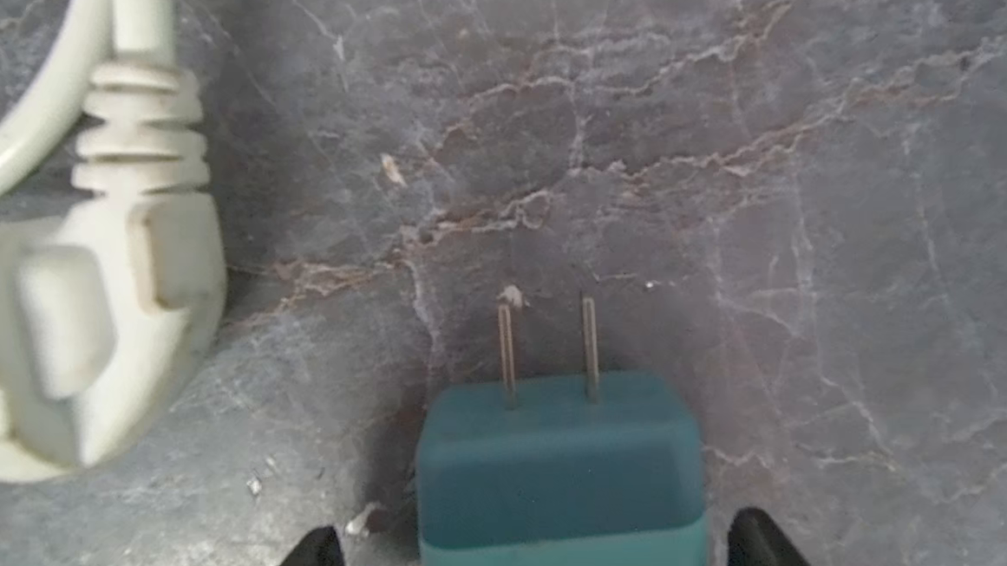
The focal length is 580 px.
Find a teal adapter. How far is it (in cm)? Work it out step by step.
Pixel: (559, 466)
Endpoints: (419, 537), (704, 518)
Span in pixels = √((704 − 419)² + (537 − 518)²) = 286 px
Physical span ≈ 4.1 cm
Depth = focal length × physical span ÷ span in pixels = 580 × 4.1 ÷ 286 = 8.3 cm
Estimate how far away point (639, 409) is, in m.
0.089
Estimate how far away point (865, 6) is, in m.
0.106
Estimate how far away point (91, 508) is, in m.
0.106
